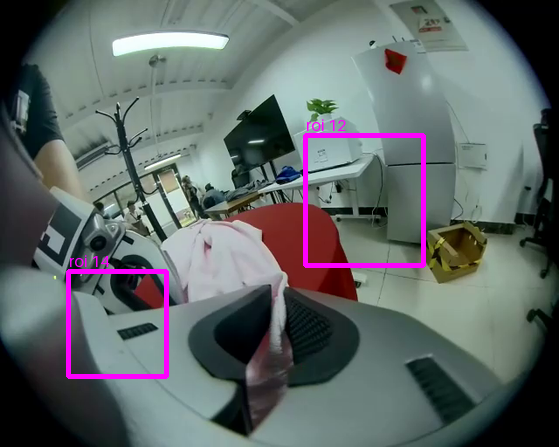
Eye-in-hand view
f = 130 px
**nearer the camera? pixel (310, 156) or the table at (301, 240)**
table at (301, 240)

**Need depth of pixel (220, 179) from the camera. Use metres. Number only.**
3.75

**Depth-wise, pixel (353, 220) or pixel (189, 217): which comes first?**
pixel (353, 220)

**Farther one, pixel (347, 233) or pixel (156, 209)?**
pixel (156, 209)

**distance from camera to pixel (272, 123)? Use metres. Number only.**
1.31

